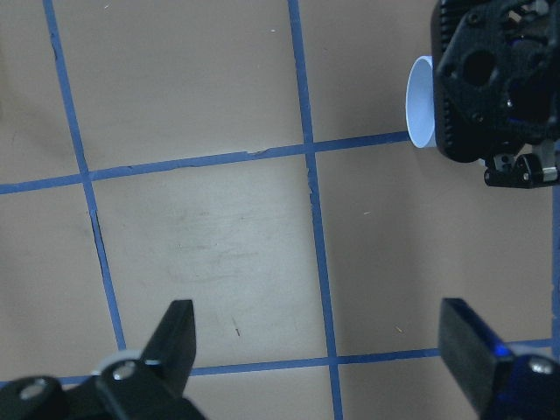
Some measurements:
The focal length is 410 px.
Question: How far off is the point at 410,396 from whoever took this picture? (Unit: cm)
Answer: 46.1

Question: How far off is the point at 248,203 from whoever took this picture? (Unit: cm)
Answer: 42.8

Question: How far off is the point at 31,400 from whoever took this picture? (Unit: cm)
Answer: 8.9

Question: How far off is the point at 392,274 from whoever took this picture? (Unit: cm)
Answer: 43.3

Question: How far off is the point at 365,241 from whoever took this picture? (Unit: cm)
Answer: 42.8

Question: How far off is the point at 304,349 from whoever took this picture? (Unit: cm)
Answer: 45.7

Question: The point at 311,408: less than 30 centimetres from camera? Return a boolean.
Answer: False

